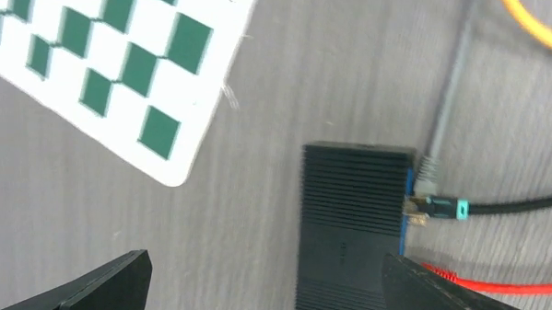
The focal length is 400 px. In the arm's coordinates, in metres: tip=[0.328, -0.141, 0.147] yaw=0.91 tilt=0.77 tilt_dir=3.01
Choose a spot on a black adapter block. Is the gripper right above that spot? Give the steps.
Black adapter block: pixel (357, 176)
Going straight down, the gripper lands at: (346, 203)
Gap right in the image ≈ 0.006 m
Gap up in the image ≈ 0.018 m
Image right, in the arm's axes = (cos(yaw), sin(yaw)) = (cos(0.91), sin(0.91)) = (0.614, 0.790)
Image up, in the arm's axes = (-sin(yaw), cos(yaw)) = (-0.790, 0.614)
Move = gap right · image right + gap up · image up = 0.006 · (0.614, 0.790) + 0.018 · (-0.790, 0.614) = (-0.011, 0.016) m
Goal = tip + move = (0.328, -0.141) + (-0.011, 0.016) = (0.317, -0.125) m
Distance to move = √((-0.011)² + 0.016²) = 0.019 m
Lined up (within 0.02 m)? 0.019 < 0.02, so yes
